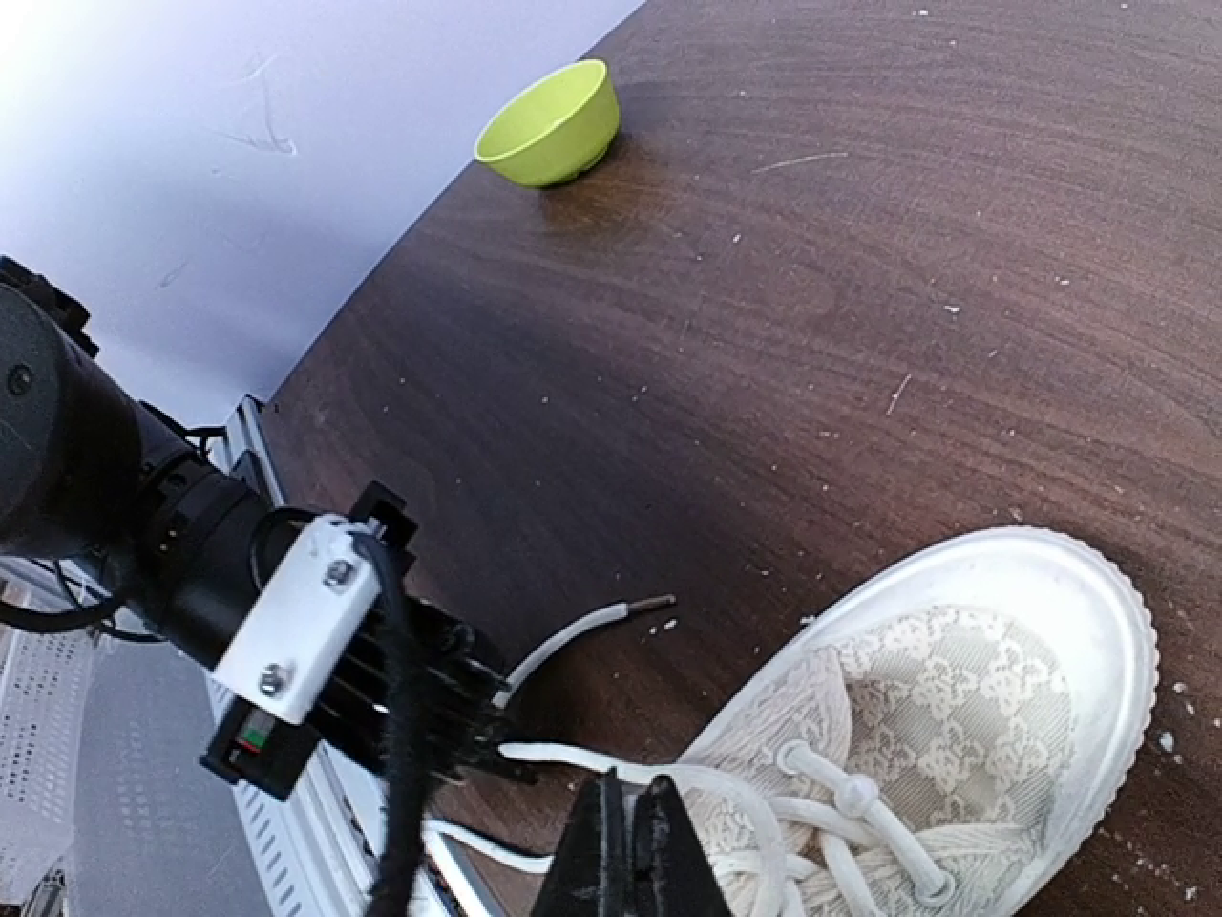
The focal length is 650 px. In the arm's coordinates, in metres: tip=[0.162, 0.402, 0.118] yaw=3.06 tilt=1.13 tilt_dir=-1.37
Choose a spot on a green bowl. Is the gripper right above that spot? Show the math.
Green bowl: pixel (558, 128)
Going straight down, the gripper lands at: (748, 815)
Gap right in the picture ≈ -0.070 m
Gap up in the picture ≈ 0.380 m
Picture right, in the arm's axes = (cos(yaw), sin(yaw)) = (cos(3.06), sin(3.06)) = (-0.997, 0.082)
Picture up, in the arm's axes = (-sin(yaw), cos(yaw)) = (-0.082, -0.997)
Move = gap right * picture right + gap up * picture up = -0.070 * (-0.997, 0.082) + 0.380 * (-0.082, -0.997) = (0.039, -0.385) m
Goal = tip + move = (0.162, 0.402) + (0.039, -0.385) = (0.201, 0.017) m
Distance to move = sqrt(0.039^2 + (-0.385)^2) = 0.387 m
Lined up (within 0.02 m)? 0.387 >= 0.02, so no
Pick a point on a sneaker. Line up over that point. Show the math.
Sneaker: pixel (936, 744)
Going straight down, the gripper lands at: (748, 815)
Gap right in the picture ≈ 0.041 m
Gap up in the picture ≈ 0.010 m
Picture right, in the arm's axes = (cos(yaw), sin(yaw)) = (cos(3.06), sin(3.06)) = (-0.997, 0.082)
Picture up, in the arm's axes = (-sin(yaw), cos(yaw)) = (-0.082, -0.997)
Move = gap right * picture right + gap up * picture up = 0.041 * (-0.997, 0.082) + 0.010 * (-0.082, -0.997) = (-0.042, -0.007) m
Goal = tip + move = (0.162, 0.402) + (-0.042, -0.007) = (0.120, 0.395) m
Distance to move = sqrt((-0.042)^2 + (-0.007)^2) = 0.043 m
Already lined up (within 0.02 m)? 0.043 >= 0.02, so no
